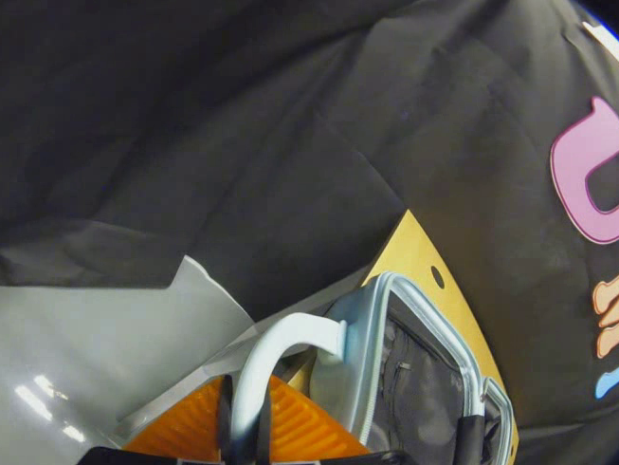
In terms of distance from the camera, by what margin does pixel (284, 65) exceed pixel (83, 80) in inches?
9.1 inches

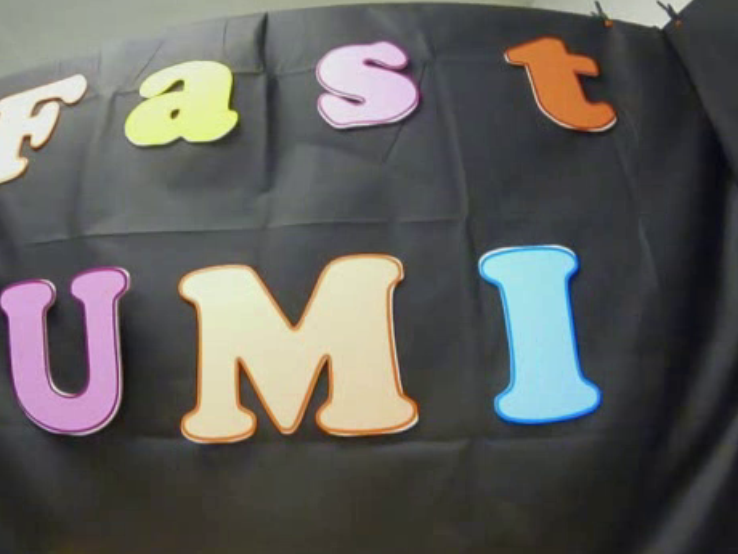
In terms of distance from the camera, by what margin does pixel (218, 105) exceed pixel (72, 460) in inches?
10.5 inches

